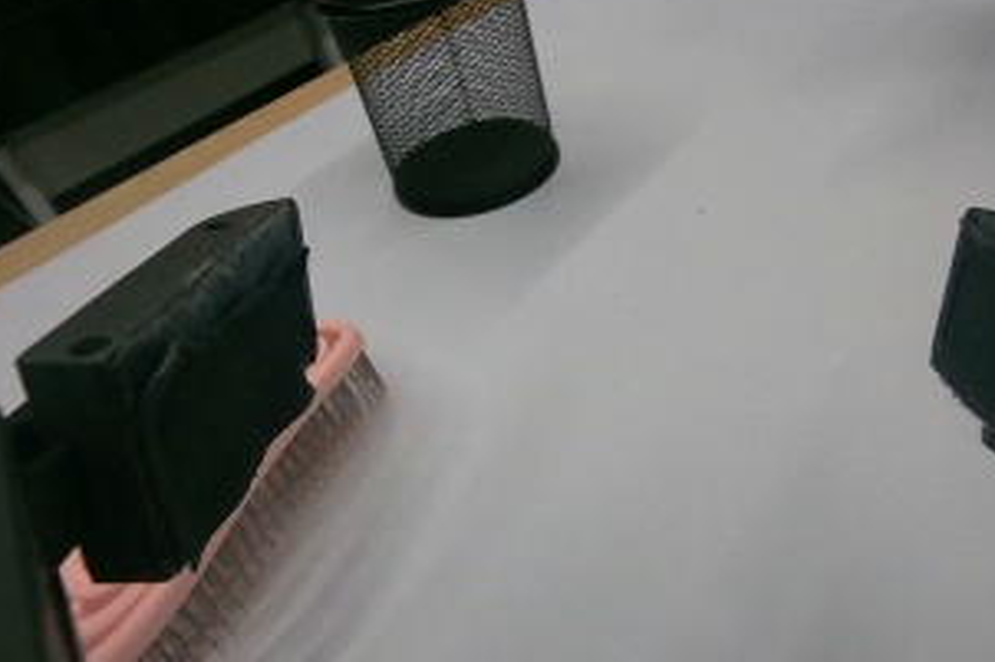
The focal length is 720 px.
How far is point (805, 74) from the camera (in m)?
0.378
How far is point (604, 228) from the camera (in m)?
0.299
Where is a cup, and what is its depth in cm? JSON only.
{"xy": [426, 11], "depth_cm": 27.0}
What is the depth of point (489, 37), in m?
0.288
